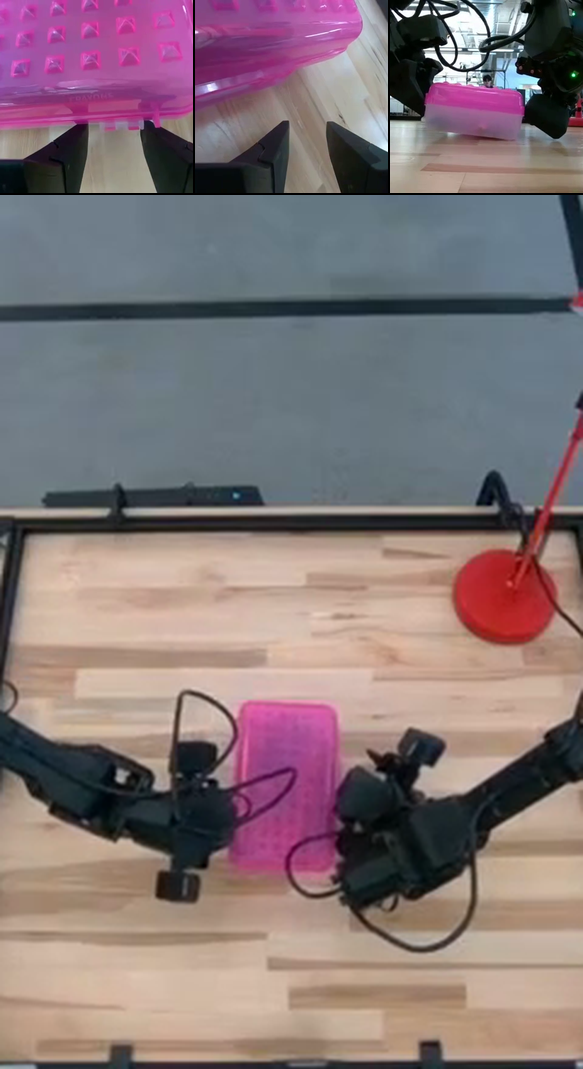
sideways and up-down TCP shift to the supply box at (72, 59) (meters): 0.024 left, then 0.044 up
